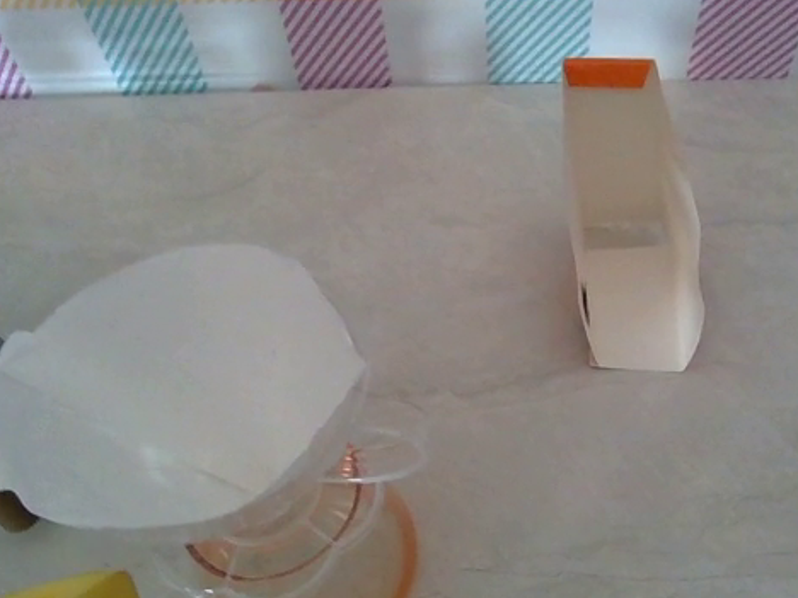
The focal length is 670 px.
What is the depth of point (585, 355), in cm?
41.3
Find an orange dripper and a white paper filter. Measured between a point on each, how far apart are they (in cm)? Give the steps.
Orange dripper: at (307, 578), depth ≈ 24.6 cm
White paper filter: at (173, 384), depth ≈ 22.4 cm
Difference in the image plane ≈ 8.3 cm
Depth difference = 24.6 - 22.4 = 2.2 cm
Distance = sqrt(difference in the image plane^2 + depth difference^2) = sqrt(8.3^2 + 2.2^2) = 8.6 cm
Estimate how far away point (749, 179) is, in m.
0.505
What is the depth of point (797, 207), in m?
0.485
